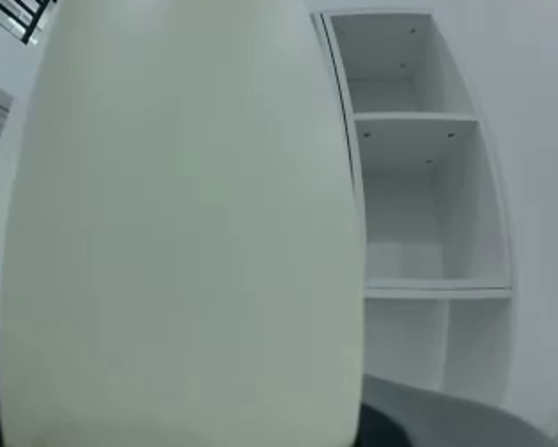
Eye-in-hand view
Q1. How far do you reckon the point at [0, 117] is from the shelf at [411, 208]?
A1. Around 302.5 cm.

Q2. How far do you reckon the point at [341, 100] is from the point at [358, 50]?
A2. Around 27.6 cm.

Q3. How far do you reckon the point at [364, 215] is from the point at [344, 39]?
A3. Around 47.6 cm.

